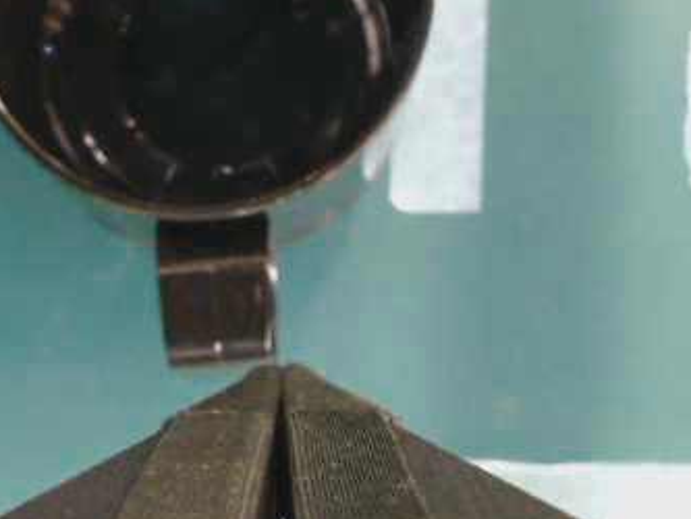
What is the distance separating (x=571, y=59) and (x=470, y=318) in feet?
0.181

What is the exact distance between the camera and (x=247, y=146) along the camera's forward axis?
251 mm

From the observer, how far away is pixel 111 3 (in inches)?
9.72

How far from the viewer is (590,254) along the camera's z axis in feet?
0.849

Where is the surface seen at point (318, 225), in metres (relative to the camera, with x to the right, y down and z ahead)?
(-0.005, -0.006, 0.224)

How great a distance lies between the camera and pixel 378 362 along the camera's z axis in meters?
0.255

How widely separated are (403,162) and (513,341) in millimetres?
41

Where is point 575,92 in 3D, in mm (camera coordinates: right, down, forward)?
(45, -33, 263)

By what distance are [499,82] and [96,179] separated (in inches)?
3.23

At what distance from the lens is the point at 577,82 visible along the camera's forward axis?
26.3cm

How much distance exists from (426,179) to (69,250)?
7.1 centimetres

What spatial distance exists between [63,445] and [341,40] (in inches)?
3.68

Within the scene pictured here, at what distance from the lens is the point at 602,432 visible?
25.4 cm

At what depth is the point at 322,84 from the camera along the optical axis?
252 mm

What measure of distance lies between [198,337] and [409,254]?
0.248 ft

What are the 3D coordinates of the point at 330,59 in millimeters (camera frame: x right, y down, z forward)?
(-3, -38, 251)

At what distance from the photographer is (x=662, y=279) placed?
258 millimetres

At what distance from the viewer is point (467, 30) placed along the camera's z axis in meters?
0.265
